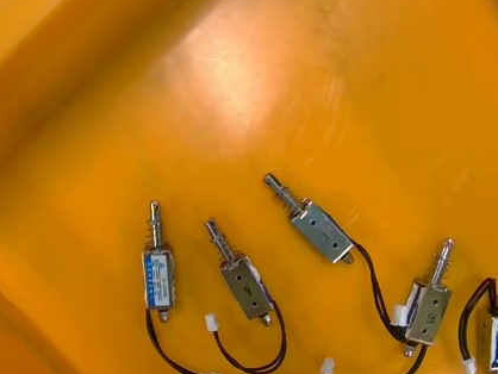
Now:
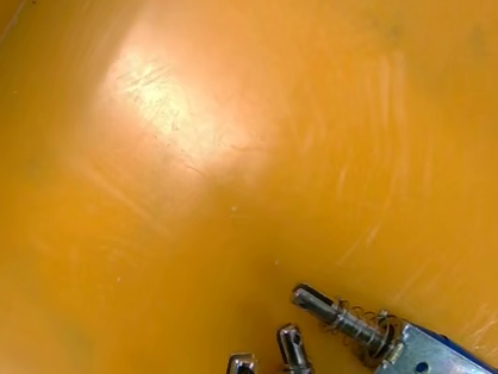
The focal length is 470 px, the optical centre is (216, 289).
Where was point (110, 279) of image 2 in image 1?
[179, 150]
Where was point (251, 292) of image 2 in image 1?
[245, 174]
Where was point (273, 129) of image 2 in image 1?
[275, 97]
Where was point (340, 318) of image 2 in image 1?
[282, 192]
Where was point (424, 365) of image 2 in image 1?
[314, 222]
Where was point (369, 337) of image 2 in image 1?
[293, 205]
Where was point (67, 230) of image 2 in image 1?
[164, 120]
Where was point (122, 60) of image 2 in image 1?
[213, 43]
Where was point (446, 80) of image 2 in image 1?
[361, 95]
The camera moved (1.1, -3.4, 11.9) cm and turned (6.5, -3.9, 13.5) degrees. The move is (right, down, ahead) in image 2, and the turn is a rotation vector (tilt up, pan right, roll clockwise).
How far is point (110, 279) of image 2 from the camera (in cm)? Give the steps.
Match in image 1: (179, 150)
Lens distortion: small
With the camera's turn undone = (179, 150) rotated by (-6.5, 3.9, -13.5) degrees = (187, 215)
Disparity in x = 187 - 110 = 77 px
Pixels from centre = 187 - 216 = -29 px
Depth = (focal length * move right - pixels from centre * move ahead) / disparity = (470 * 1.1 - (-29) * 11.9) / 77 = (517 - (-345.1)) / 77 = 862.1 / 77 = 11.2 cm
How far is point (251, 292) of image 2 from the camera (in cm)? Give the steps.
Match in image 1: (245, 174)
Lens distortion: small
With the camera's turn undone = (245, 174) rotated by (-6.5, 3.9, -13.5) degrees = (255, 221)
Disparity in y = 221 - 292 = -71 px
Pixels from centre = 221 - 289 = -68 px
Depth = (focal length * move down - pixels from centre * move ahead) / disparity = (470 * (-3.4) - (-68) * 11.9) / (-71) = (-1598 - (-809.2)) / (-71) = -788.8 / (-71) = 11.1 cm
